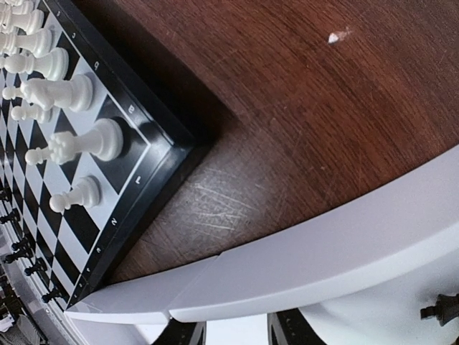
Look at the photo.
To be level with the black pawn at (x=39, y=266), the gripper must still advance 0.06 m.
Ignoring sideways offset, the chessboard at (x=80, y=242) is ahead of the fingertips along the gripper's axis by 0.04 m.
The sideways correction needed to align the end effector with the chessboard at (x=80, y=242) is 0.10 m to the left.
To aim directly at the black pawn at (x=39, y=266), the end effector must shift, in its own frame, down.
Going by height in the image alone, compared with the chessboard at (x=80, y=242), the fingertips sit lower.
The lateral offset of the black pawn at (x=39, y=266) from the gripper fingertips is 0.19 m to the left.
